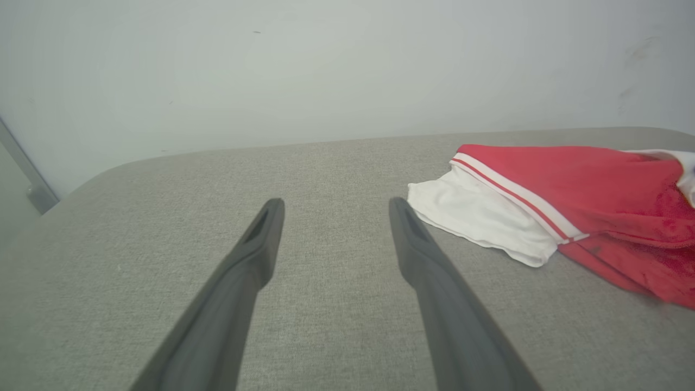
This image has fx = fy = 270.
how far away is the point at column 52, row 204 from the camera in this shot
I'd estimate 63.4 cm.
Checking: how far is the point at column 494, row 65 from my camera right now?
The depth is 55.8 cm.
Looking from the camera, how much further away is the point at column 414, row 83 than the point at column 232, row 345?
The point at column 414, row 83 sits 50.1 cm further back.
